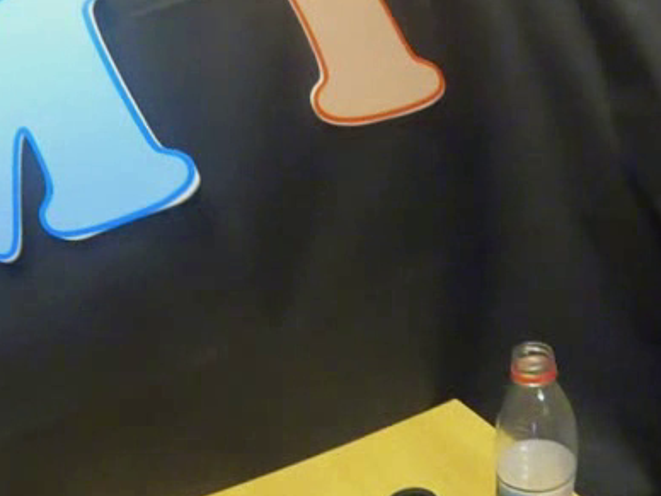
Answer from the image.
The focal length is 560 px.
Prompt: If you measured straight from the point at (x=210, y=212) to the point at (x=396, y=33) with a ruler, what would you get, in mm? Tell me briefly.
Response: Roughly 277 millimetres in a straight line.

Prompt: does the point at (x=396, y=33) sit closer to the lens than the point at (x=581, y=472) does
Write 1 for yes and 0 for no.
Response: 1

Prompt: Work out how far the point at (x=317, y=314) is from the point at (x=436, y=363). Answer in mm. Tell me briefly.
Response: 154 millimetres

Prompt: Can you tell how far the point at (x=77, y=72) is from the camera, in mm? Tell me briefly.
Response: The camera is 423 millimetres from the point at (x=77, y=72).

